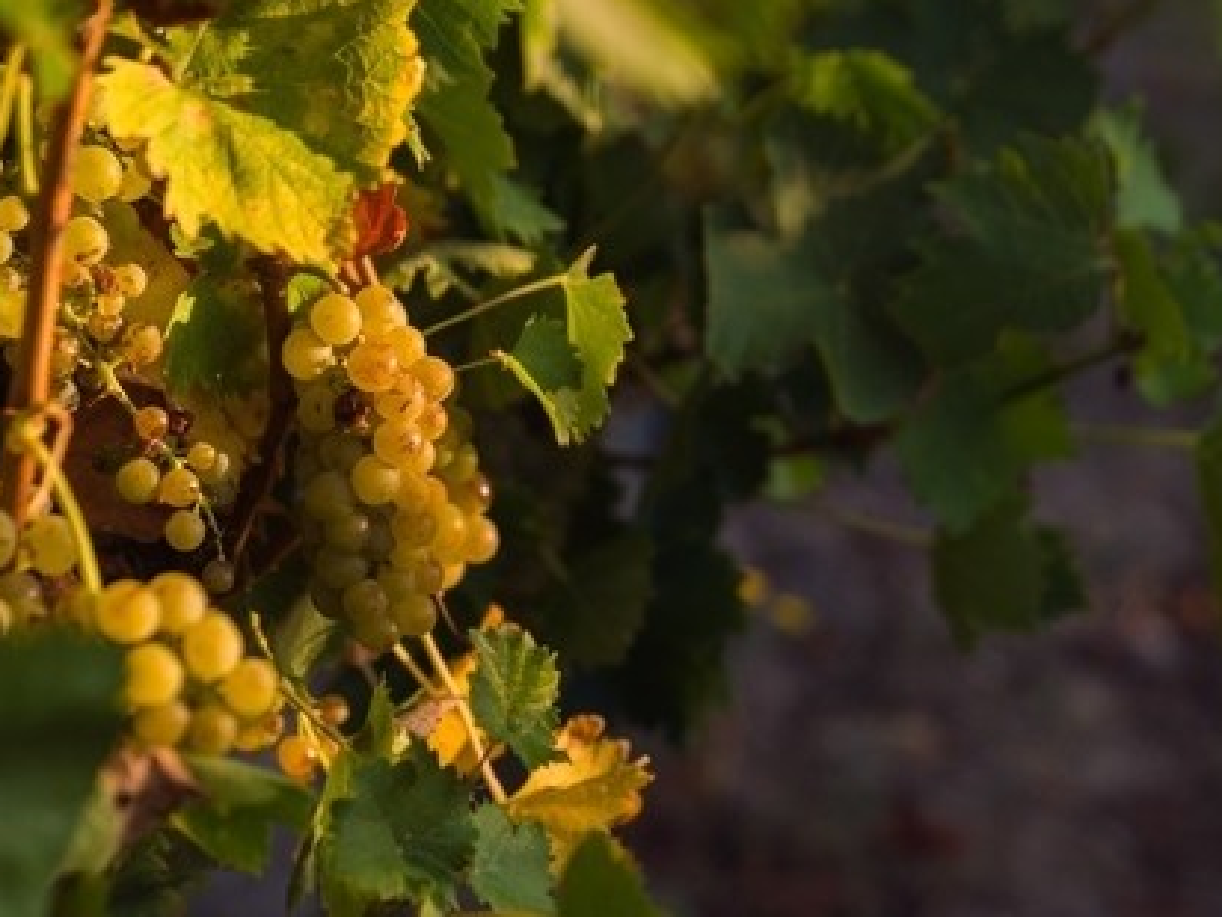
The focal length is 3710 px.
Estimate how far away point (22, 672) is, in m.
1.101
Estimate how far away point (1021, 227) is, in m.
1.816
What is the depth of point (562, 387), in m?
1.417
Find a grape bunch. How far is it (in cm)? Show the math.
Position in the image: (381, 467)
Opposite edges: (357, 292), (407, 636)
Size in the image = √((407 - 357)² + (636 - 292)²) = 348 px
True size ≈ 12.6 cm
Depth = focal length × true size / size in the image = 3710 × 12.6 / 348 = 134.3 cm
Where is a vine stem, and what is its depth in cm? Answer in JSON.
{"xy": [48, 256], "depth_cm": 115.8}
